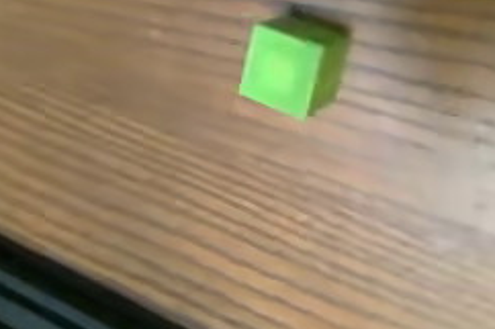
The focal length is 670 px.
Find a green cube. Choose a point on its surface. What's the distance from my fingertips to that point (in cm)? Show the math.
Where the fingertips would meet: at (306, 271), depth ≈ 9.9 cm
Green cube: at (295, 45), depth ≈ 21.8 cm
Forward = object depth - fingertip depth = 21.8 - 9.9 = 11.9 cm
Right of the fingertips ≈ -0.3 cm
Down from the fingertips ≈ -3.7 cm
Total distance = √(forward² + right² + down²) = √(11.9² + (-0.3)² + (-3.7)²) = 12.5 cm
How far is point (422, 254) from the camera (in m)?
0.241
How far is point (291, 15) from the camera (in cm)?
24.5
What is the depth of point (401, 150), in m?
0.237
